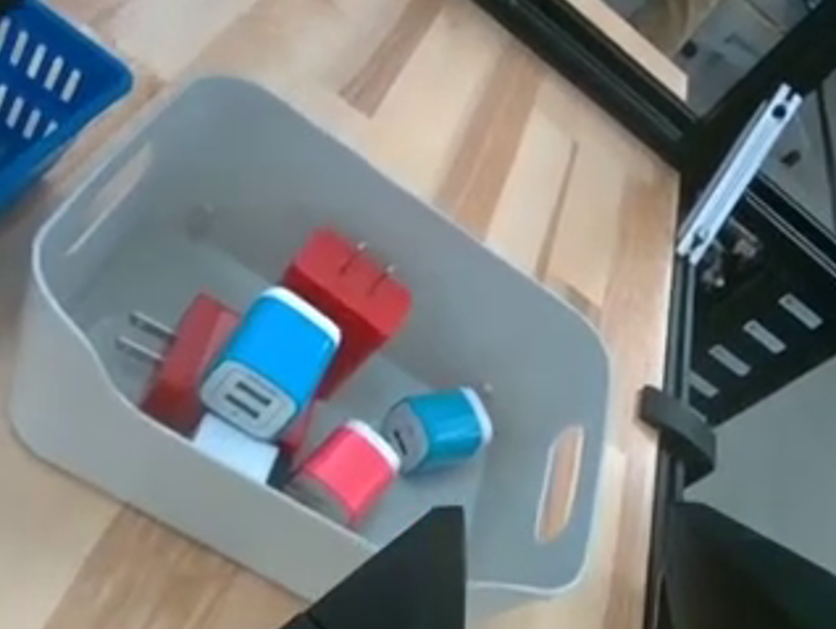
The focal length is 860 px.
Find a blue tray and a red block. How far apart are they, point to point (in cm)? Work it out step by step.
Blue tray: pixel (17, 103), depth ≈ 32.4 cm
Red block: pixel (345, 282), depth ≈ 32.4 cm
Offset in the image plane ≈ 14.4 cm
Depth offset = 32.4 - 32.4 = 0.0 cm
Total distance = √(offset in the image plane² + depth offset²) = √(14.4² + 0.0²) = 14.4 cm
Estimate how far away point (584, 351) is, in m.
0.359
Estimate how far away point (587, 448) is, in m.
0.331
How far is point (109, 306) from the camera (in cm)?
32.1
